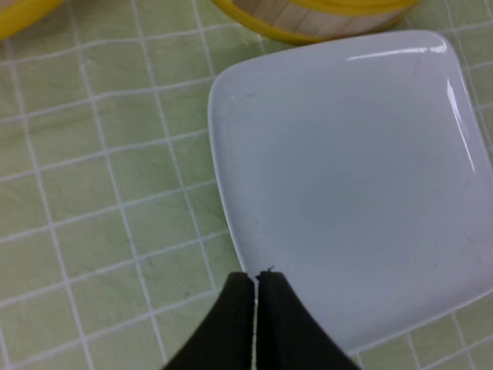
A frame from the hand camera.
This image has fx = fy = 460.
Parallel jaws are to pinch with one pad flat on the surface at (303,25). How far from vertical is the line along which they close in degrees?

87

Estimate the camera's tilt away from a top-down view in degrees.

18

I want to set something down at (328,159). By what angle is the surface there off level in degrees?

1

